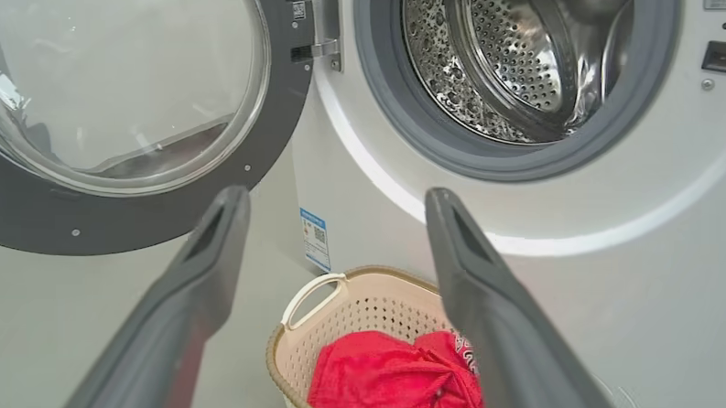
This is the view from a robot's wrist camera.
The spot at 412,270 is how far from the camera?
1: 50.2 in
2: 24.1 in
2
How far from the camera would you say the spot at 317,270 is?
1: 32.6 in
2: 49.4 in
1
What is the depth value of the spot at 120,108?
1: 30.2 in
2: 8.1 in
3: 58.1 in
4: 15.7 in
4
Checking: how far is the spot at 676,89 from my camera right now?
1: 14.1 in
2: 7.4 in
1
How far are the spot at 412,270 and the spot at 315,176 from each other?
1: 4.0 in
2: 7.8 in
2
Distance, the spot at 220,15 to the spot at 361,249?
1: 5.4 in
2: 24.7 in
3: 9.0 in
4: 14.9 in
4
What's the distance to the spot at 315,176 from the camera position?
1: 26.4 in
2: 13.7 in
1
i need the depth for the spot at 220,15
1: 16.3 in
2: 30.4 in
1
